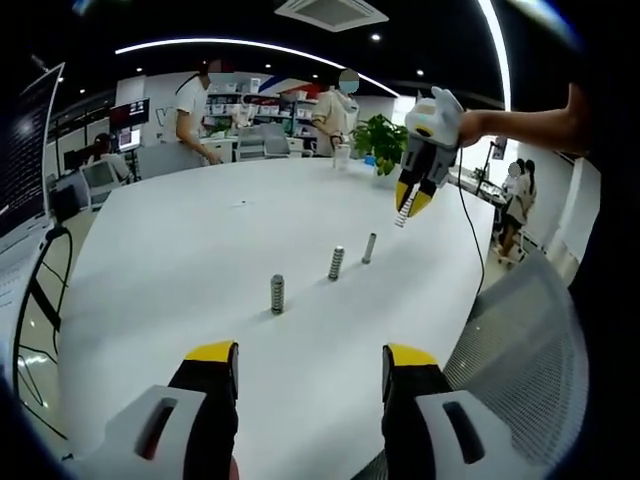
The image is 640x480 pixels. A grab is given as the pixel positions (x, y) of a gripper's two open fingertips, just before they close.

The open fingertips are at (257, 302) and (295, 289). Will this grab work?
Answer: Yes

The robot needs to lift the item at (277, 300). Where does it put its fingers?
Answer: [[265, 299], [289, 293]]

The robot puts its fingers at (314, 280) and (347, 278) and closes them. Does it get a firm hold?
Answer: No

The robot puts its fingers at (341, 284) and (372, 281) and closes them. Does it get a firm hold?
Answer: No

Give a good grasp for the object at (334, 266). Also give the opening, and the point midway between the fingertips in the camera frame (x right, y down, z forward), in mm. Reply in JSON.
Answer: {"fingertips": [[322, 258], [352, 271]], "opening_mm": 53, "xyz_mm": [34, 24, 322]}

